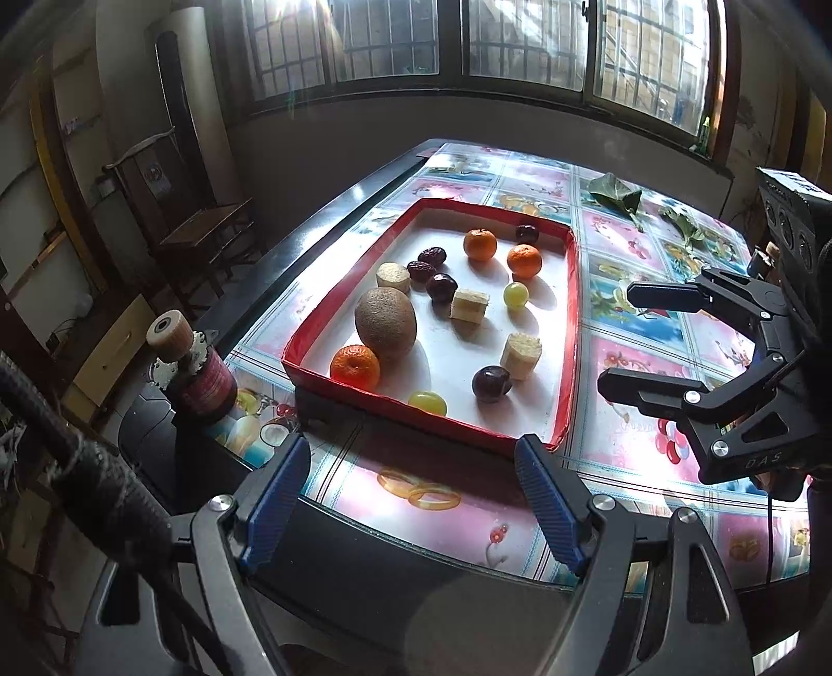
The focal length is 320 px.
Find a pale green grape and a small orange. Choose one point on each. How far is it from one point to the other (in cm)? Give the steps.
Pale green grape: at (429, 402), depth ≈ 20.6 cm
Small orange: at (353, 367), depth ≈ 21.2 cm
Offset across the image ≈ 5.5 cm
Depth offset = 21.2 - 20.6 = 0.6 cm
Total distance = √(offset across the image² + depth offset²) = √(5.5² + 0.6²) = 5.5 cm
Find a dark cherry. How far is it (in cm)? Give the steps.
Position in the image: (492, 381)
Opposite edges: (471, 384), (511, 384)
Size in the image = 511 - 471 = 40 px
Real size ≈ 2.8 cm
Distance = focal length × real size / size in the image = 320 × 2.8 / 40 = 22.4 cm
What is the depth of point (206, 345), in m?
0.204
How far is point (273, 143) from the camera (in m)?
1.386
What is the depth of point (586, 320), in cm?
27.8
